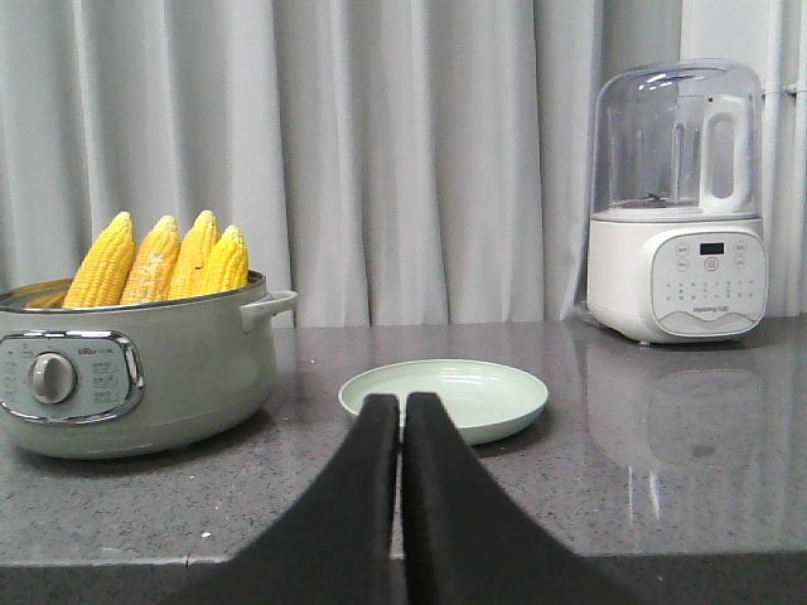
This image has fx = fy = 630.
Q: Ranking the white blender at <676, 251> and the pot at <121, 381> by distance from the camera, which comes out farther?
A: white blender
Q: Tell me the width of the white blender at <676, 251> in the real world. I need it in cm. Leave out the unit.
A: 22.0
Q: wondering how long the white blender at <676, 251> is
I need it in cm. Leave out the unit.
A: 35.4
